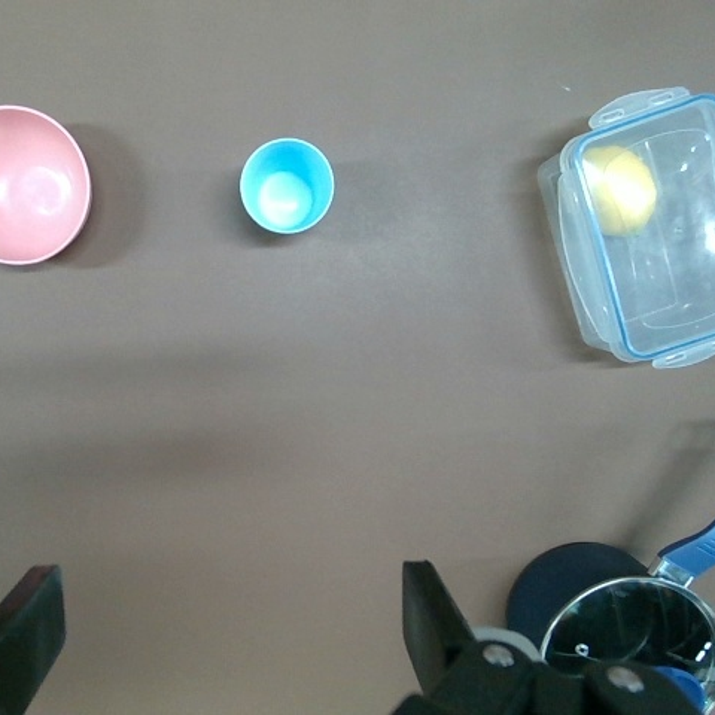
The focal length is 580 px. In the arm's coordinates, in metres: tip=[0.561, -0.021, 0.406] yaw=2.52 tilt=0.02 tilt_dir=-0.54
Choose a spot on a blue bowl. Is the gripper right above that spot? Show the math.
Blue bowl: at (288, 185)
Spot straight below the gripper: (268, 371)
Offset right in the picture: about 0.021 m
Offset up in the picture: about 0.178 m
Picture right, in the arm's axes = (cos(yaw), sin(yaw)) = (cos(2.52), sin(2.52)) = (-0.813, 0.582)
Picture up, in the arm's axes = (-sin(yaw), cos(yaw)) = (-0.582, -0.813)
Move = offset right * picture right + offset up * picture up = 0.021 * (-0.813, 0.582) + 0.178 * (-0.582, -0.813) = (-0.121, -0.132) m
New position = tip + move = (0.561, -0.021) + (-0.121, -0.132) = (0.440, -0.153) m
Distance to move = sqrt((-0.121)^2 + (-0.132)^2) = 0.179 m
Lined up (within 0.02 m)? 0.179 >= 0.02, so no
